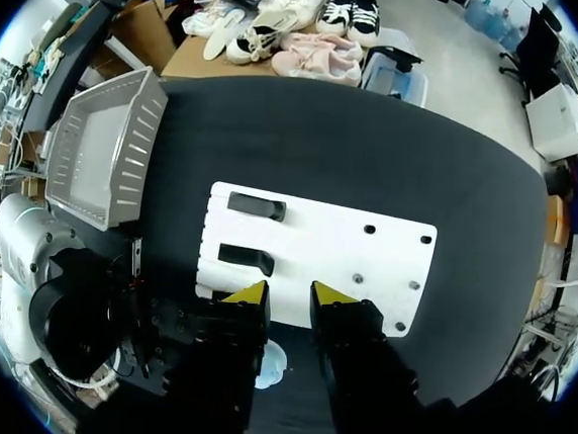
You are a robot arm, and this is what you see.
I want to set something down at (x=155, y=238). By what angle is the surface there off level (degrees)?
0 degrees.
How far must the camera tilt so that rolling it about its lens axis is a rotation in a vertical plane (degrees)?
84 degrees.
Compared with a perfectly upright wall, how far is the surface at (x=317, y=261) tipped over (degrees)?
90 degrees.
